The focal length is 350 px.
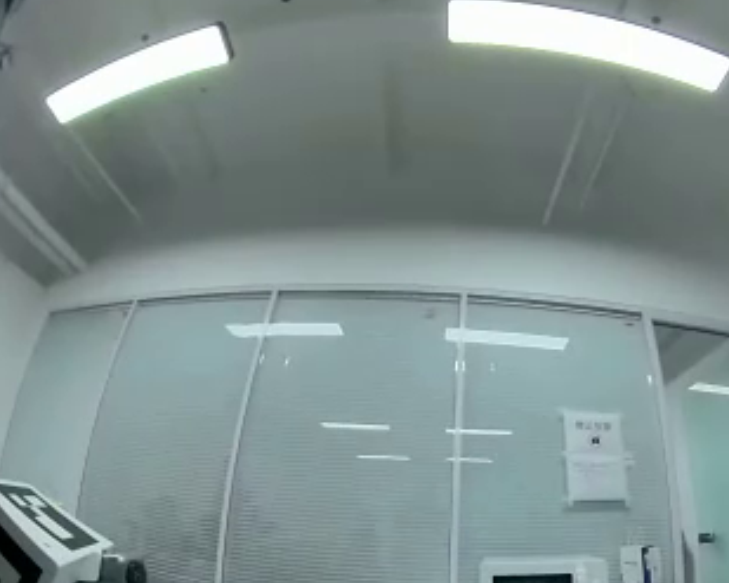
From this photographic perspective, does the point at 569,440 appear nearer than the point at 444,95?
Yes

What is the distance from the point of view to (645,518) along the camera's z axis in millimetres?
1039

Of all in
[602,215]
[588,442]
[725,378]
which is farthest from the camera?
[602,215]

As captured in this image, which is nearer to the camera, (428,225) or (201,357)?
(201,357)

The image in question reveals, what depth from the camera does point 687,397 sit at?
1.483m

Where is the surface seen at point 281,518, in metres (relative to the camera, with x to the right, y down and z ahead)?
(-0.437, 0.976, 1.454)

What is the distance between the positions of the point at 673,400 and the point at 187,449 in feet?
9.068

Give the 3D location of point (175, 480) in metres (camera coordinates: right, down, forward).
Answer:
(-1.035, 0.872, 1.693)

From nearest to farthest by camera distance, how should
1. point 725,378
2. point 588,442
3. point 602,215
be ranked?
point 588,442, point 725,378, point 602,215

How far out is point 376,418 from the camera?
1.645 m

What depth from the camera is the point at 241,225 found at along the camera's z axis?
8.891 ft

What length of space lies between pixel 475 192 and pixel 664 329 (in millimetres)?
1557

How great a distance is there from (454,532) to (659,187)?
2926 millimetres

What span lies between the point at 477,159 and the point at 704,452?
100.46 inches

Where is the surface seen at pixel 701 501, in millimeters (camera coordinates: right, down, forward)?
(2243, 1288, 1391)

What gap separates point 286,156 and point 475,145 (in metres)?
1.345

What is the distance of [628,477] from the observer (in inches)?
46.30

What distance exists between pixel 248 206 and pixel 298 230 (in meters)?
0.534

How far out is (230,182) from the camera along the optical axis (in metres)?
3.052

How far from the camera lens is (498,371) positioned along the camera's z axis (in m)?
1.660

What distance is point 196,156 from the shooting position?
2.960 m

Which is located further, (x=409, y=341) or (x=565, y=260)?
(x=565, y=260)

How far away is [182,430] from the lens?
1.851 meters
